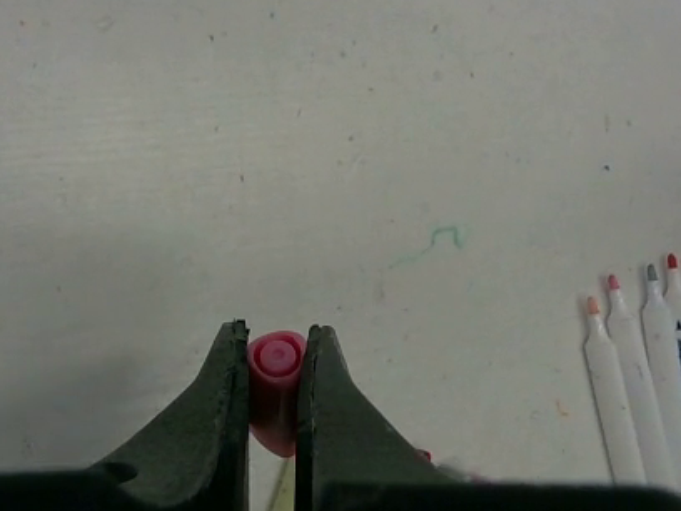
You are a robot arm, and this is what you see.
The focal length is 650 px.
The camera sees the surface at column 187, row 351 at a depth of 205 millimeters.
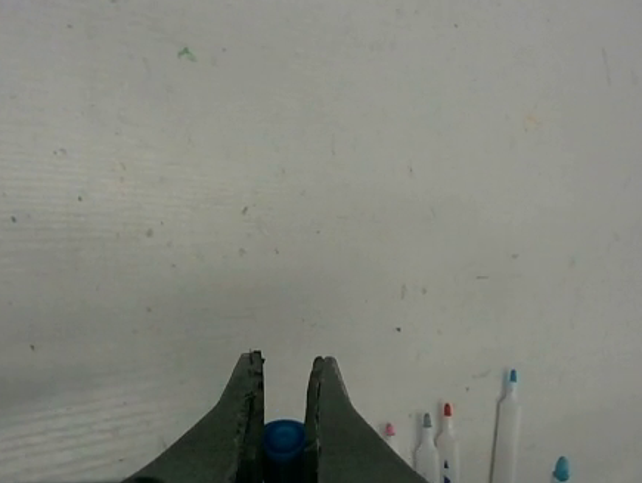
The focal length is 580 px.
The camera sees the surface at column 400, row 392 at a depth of 305 millimeters.
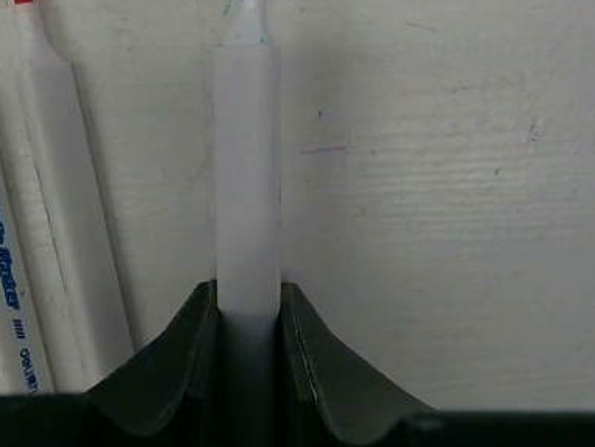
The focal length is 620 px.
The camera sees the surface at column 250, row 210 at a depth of 114 millimeters.
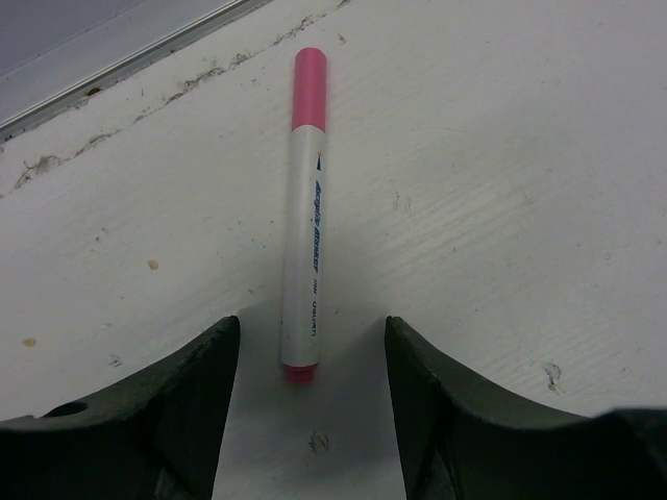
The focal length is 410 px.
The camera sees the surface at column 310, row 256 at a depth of 150 millimeters.
